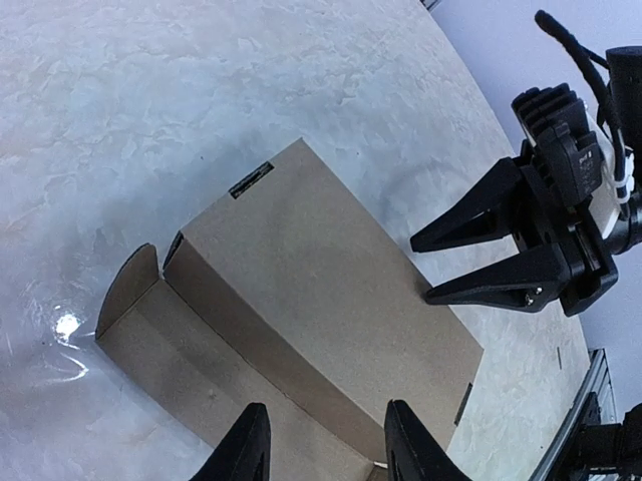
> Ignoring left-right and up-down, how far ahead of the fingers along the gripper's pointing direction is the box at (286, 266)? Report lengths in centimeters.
~7.5 centimeters.
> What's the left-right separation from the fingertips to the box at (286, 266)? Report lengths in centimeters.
Left 1.7 centimeters.
